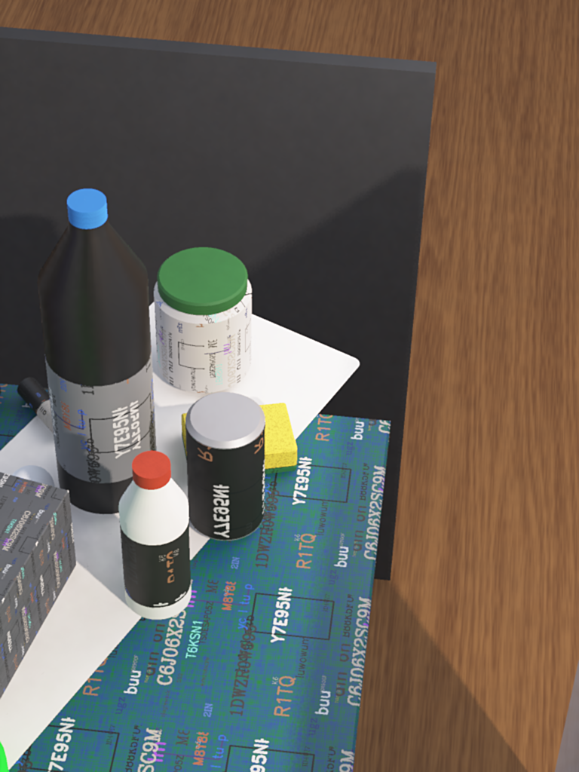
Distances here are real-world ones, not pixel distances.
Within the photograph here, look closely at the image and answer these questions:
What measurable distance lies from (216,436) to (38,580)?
0.184m

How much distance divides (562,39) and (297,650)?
207.9cm

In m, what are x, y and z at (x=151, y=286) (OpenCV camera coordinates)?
(-0.158, -0.114, 2.013)

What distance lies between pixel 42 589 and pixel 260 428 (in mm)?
220

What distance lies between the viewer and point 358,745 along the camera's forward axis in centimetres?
213.2

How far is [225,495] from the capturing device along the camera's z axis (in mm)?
1474

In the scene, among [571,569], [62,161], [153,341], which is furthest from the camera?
[571,569]

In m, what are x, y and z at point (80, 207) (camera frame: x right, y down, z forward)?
(-0.160, -0.136, 1.348)

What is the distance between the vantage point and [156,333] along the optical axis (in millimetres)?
1635

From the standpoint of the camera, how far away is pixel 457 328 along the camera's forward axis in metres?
2.681

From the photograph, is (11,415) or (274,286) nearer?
(11,415)

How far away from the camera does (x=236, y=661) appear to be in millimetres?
1426

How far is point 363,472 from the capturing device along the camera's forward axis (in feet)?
5.185

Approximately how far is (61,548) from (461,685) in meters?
0.885

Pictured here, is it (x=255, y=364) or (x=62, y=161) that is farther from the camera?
(x=62, y=161)

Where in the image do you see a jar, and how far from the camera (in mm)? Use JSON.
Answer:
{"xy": [203, 320], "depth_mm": 1581}

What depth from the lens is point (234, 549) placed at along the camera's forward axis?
151.2 centimetres

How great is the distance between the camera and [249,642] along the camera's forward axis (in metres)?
1.440
